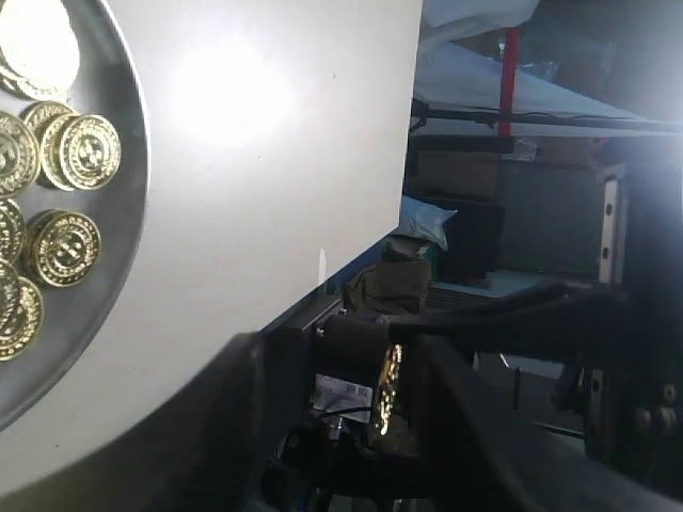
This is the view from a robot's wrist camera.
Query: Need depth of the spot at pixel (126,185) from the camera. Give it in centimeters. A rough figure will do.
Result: 26 cm.
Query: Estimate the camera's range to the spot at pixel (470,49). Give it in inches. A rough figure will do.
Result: 71 in.
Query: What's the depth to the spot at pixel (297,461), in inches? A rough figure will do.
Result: 23 in.
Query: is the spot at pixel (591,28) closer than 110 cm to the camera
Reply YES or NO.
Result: NO.
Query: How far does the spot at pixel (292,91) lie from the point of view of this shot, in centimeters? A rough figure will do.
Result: 44 cm.
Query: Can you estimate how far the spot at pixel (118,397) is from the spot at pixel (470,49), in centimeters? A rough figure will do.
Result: 178 cm.
